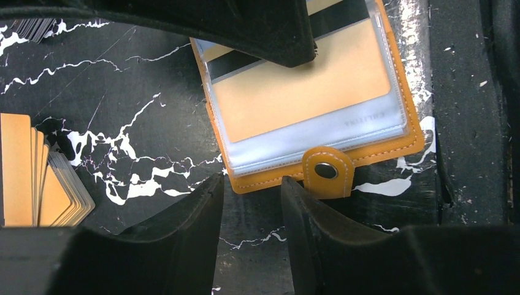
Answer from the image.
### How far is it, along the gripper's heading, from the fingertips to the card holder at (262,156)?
0.007 metres

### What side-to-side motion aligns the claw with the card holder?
Right: 0.006 metres

